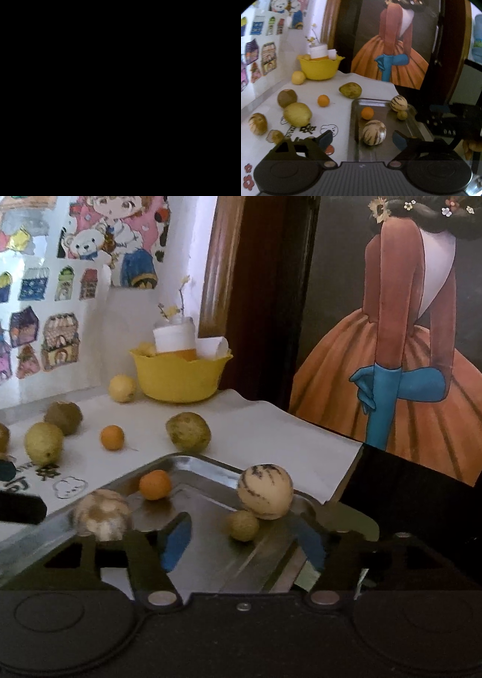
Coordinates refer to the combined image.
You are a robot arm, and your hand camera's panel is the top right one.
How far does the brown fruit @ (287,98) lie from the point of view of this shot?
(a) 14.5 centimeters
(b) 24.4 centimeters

(b) 24.4 centimeters

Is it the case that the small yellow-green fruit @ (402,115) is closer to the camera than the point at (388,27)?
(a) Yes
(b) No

(a) Yes

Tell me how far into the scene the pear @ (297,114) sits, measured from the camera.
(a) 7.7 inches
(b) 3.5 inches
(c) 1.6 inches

(a) 7.7 inches

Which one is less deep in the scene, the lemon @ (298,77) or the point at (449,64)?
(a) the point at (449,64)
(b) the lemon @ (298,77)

(b) the lemon @ (298,77)

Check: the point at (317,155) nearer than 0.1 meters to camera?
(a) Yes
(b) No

(a) Yes

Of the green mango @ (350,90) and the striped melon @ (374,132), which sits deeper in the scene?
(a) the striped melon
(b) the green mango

(b) the green mango

